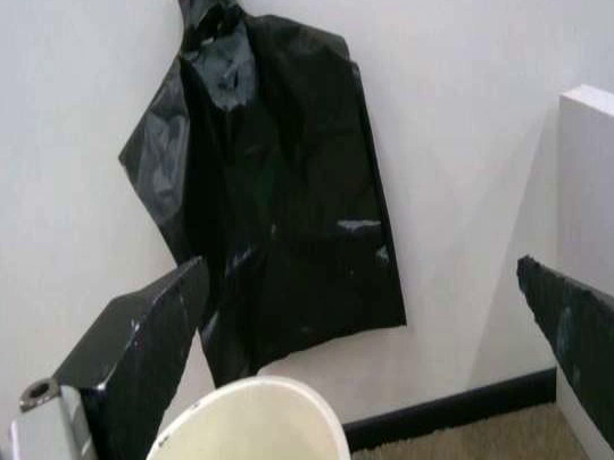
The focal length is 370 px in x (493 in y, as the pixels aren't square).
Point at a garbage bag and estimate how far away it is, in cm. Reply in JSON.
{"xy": [249, 160], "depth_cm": 43.3}
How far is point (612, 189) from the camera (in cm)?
41.1
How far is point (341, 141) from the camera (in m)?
0.411
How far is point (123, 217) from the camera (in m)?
0.514
